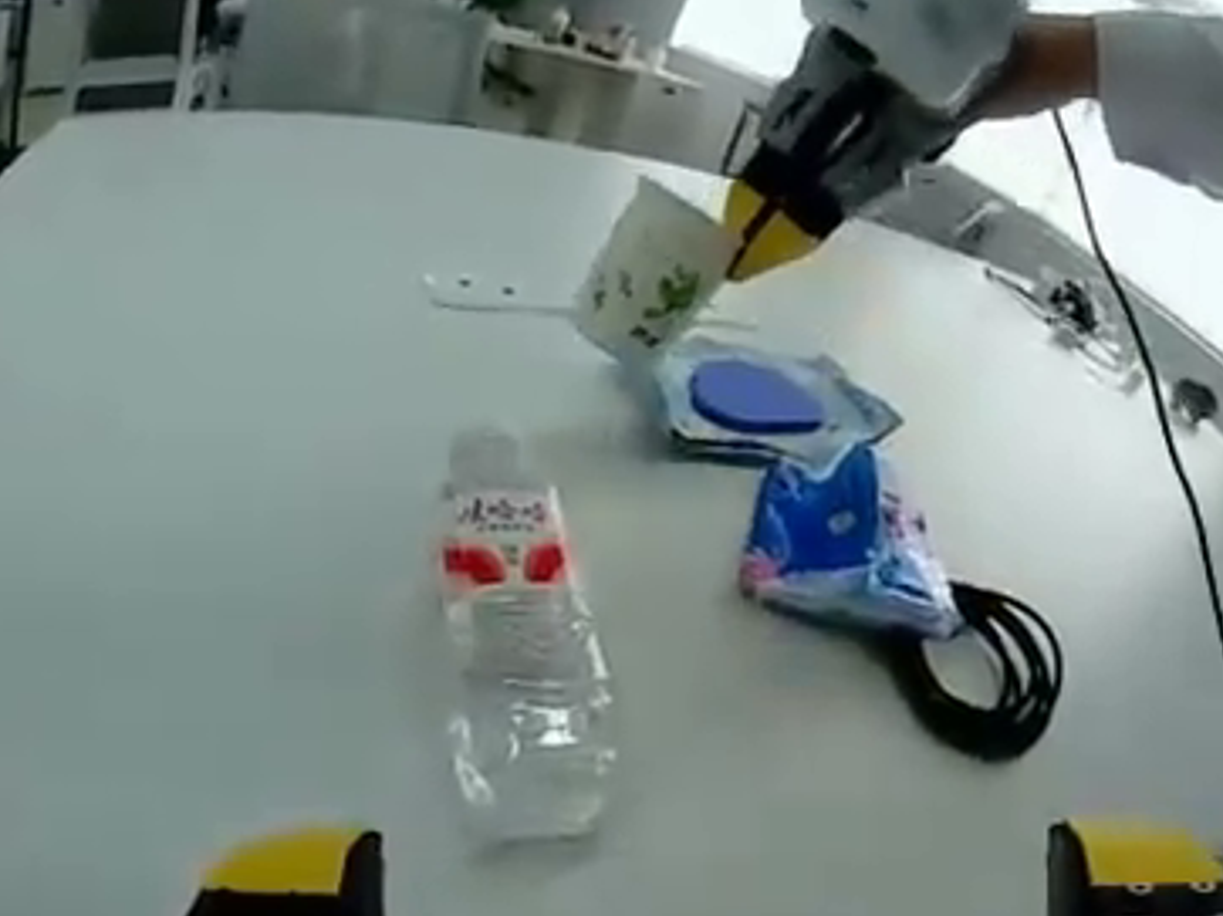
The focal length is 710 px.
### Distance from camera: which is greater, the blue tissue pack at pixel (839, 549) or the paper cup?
Probably the blue tissue pack.

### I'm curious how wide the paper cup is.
Close to 5.5 centimeters.

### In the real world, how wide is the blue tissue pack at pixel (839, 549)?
I'd estimate 10.1 centimeters.

